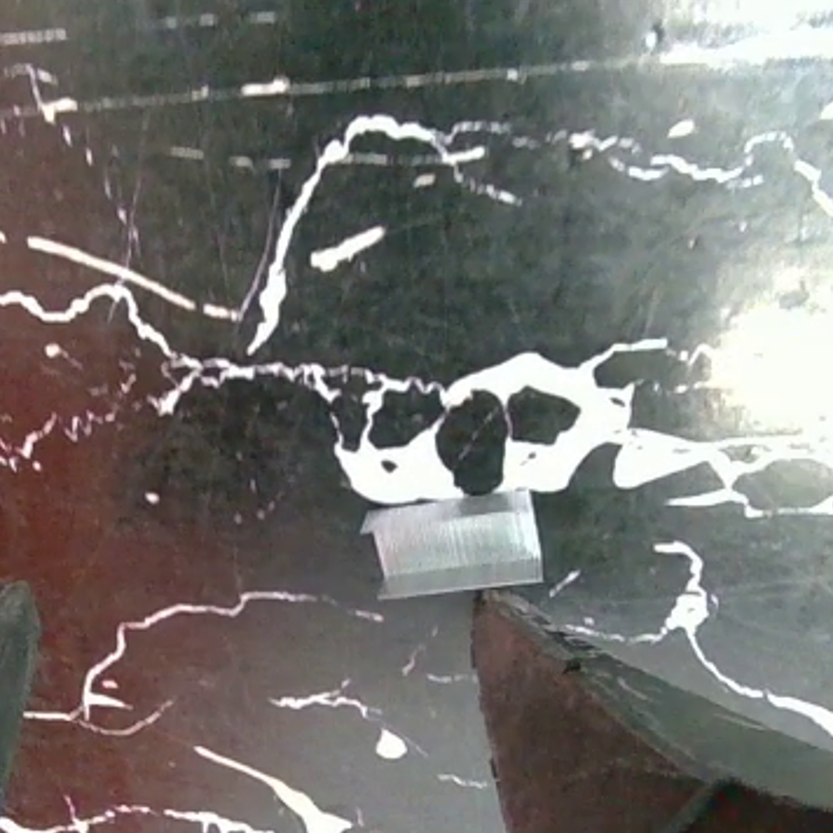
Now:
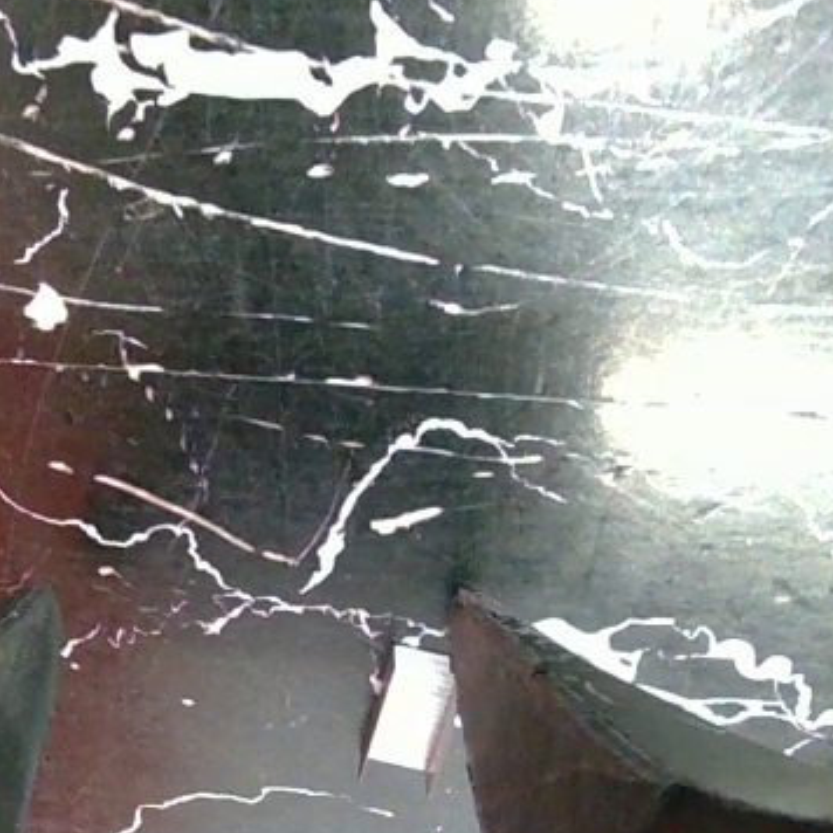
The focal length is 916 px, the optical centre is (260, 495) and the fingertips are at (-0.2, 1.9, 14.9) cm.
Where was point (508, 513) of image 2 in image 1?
[457, 226]
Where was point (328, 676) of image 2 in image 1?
[291, 450]
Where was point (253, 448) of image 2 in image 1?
[178, 183]
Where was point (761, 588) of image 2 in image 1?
[766, 287]
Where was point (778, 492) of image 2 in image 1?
[769, 156]
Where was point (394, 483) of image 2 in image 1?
[329, 205]
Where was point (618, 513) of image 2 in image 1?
[583, 210]
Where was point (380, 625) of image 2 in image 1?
[337, 383]
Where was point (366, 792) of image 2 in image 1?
[349, 591]
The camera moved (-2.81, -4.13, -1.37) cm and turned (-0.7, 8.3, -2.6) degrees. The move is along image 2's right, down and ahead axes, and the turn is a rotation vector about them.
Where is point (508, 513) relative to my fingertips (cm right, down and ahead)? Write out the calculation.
Match in image 1: (457, 226)
Lens distortion: small
Without the rotation = (457, 226) rotated by (0.7, -8.3, 2.6) degrees = (334, 226)
Parallax in y = 226 - 513 = -287 px
Pixels from centre = 226 - 495 = -269 px
Depth = (focal length * move down - pixels from centre * move ahead) / parallax = (916 * (-4.13) - (-269) * (-1.37)) / (-287) = (-3783.08 - 368.53) / (-287) = -4151.61 / (-287) = 14.5 cm
Right of the camera = (x - centre x) * depth / focal length = (508 - 260) * 14.5 / 916 = 3.9 cm
Down from the camera = (y - centre y) * depth / focal length = (513 - 495) * 14.5 / 916 = 0.3 cm
Offset = (right, down, depth) - fingertips = (3.9, 0.3, 14.5) - (-0.2, 1.9, 14.9) = (4.1, -1.6, -0.4) cm
Between the fingers? maybe
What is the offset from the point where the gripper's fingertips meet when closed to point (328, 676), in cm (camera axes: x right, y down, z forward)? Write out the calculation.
Match in image 1: (291, 450)
Lens distortion: small
Without the rotation = (291, 450) rotated by (0.7, -8.3, 2.6) degrees = (160, 437)
Parallax in y = 437 - 676 = -239 px
Pixels from centre = 437 - 495 = -58 px
Depth = (focal length * move down - pixels from centre * move ahead) / parallax = (916 * (-4.13) - (-58) * (-1.37)) / (-239) = (-3783.08 - 79.46) / (-239) = -3862.54 / (-239) = 16.2 cm
Right of the camera = (x - centre x) * depth / focal length = (328 - 260) * 16.2 / 916 = 1.2 cm
Down from the camera = (y - centre y) * depth / focal length = (676 - 495) * 16.2 / 916 = 3.2 cm
Offset = (right, down, depth) - fingertips = (1.2, 3.2, 16.2) - (-0.2, 1.9, 14.9) = (1.4, 1.3, 1.3) cm
Between the fingers? maybe
